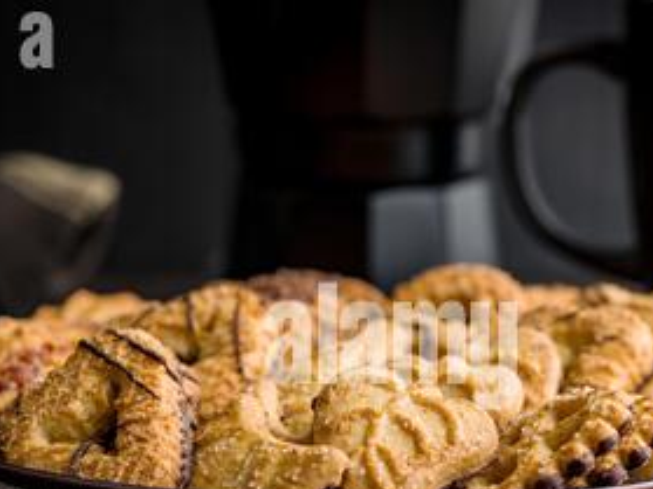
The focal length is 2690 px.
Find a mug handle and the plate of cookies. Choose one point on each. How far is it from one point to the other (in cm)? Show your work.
Mug handle: pixel (525, 176), depth: about 82.8 cm
Plate of cookies: pixel (373, 412), depth: about 60.0 cm
Difference in the image plane: about 8.3 cm
Depth difference = 82.8 - 60.0 = 22.8 cm
Distance = sqrt(difference in the image plane^2 + depth difference^2) = sqrt(8.3^2 + 22.8^2) = 24.3 cm
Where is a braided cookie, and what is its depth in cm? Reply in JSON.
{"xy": [106, 415], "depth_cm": 61.7}
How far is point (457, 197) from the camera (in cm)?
82.5
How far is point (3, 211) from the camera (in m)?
0.88
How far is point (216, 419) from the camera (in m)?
0.61
